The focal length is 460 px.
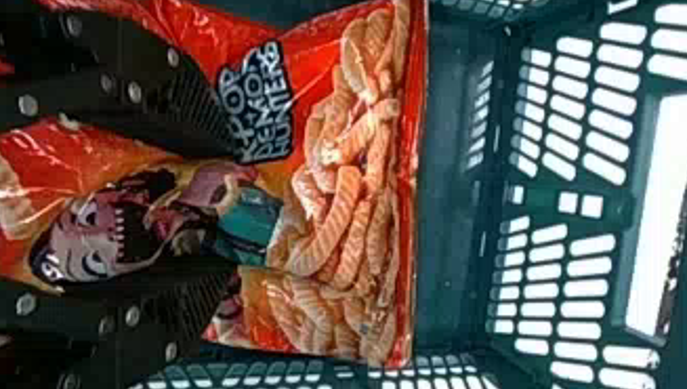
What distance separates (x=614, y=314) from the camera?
183 mm

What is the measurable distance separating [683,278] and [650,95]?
0.07 meters

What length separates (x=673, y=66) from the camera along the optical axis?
16.5 cm

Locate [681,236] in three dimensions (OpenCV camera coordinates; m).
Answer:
(0.123, 0.015, 0.155)

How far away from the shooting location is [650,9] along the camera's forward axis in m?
0.18

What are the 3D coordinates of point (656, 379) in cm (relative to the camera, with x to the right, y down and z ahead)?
(11.7, 6.9, 15.9)

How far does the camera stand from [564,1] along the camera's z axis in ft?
0.71

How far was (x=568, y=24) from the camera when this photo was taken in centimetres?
22.5

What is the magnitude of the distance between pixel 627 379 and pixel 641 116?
0.350ft

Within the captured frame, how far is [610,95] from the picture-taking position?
0.20 metres

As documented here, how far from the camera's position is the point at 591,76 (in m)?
0.21

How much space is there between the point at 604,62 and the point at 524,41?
0.220 feet

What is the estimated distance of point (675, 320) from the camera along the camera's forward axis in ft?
0.51

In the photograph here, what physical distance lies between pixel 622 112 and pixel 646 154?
0.90 inches

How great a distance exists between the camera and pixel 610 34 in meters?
0.20

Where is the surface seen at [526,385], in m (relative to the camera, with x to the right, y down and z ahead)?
(0.093, 0.098, 0.223)

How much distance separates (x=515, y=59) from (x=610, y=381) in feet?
0.59
